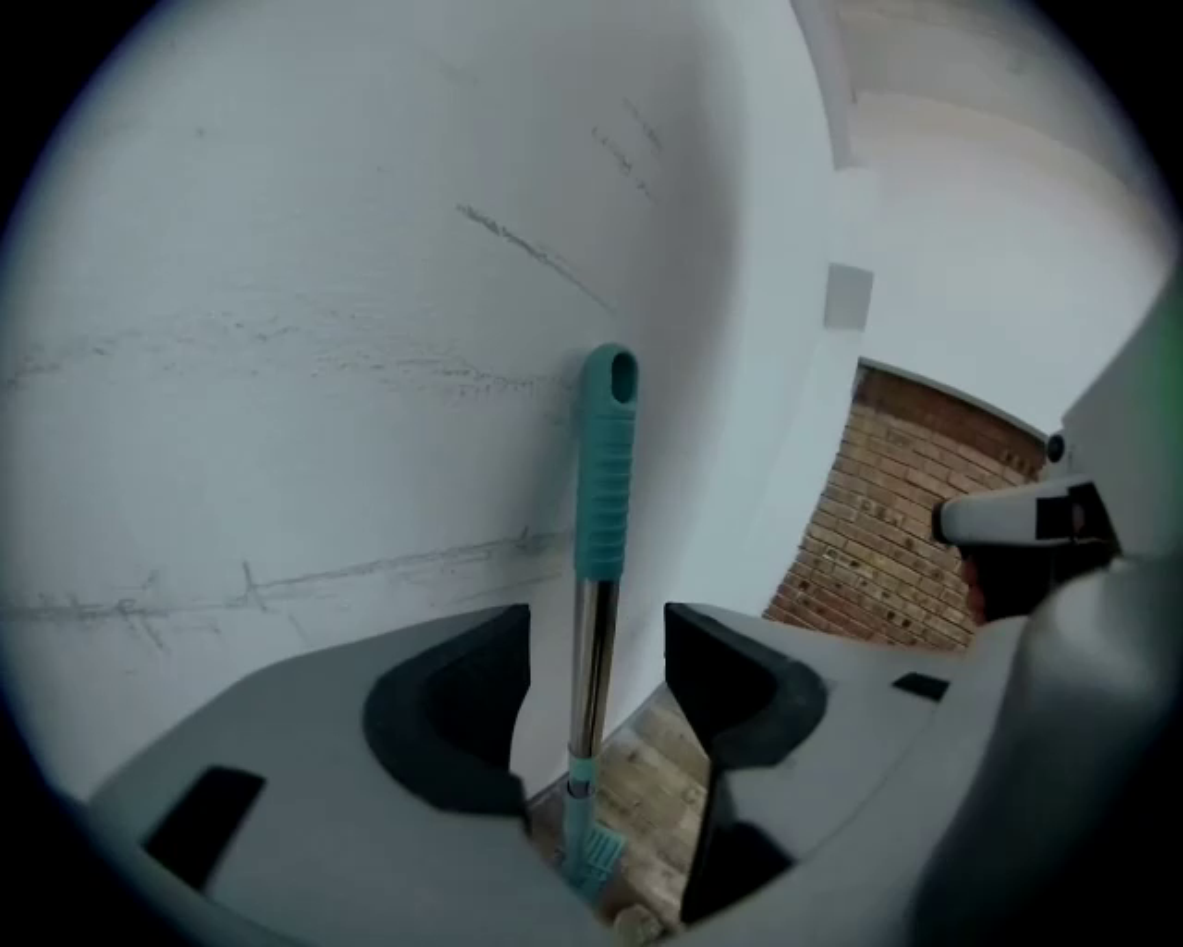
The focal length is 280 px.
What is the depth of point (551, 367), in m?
0.099
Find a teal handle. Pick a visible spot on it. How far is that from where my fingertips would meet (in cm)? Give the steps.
Where the fingertips would meet: at (613, 599), depth ≈ 11.0 cm
Teal handle: at (610, 370), depth ≈ 11.1 cm
Forward = object depth − fingertip depth = 11.1 − 11.0 = 0.1 cm
Right of the fingertips ≈ -0.1 cm
Down from the fingertips ≈ -9.5 cm
Total distance = √(forward² + right² + down²) = √(0.1² + (-0.1)² + (-9.5)²) = 9.5 cm
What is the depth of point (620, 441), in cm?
10.7
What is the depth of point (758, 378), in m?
0.308
